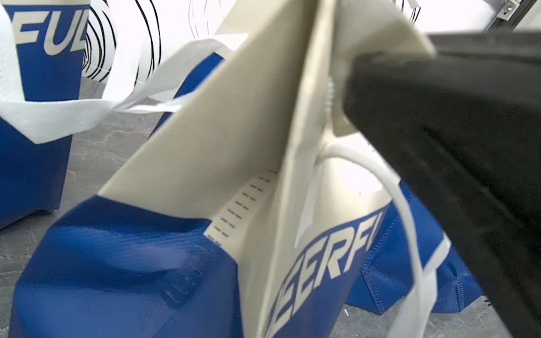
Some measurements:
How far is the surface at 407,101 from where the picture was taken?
70 millimeters
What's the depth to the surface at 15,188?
233 millimeters
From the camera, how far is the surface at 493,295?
75 millimeters
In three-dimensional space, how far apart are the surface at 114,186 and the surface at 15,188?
203 millimeters
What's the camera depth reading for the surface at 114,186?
92 millimeters
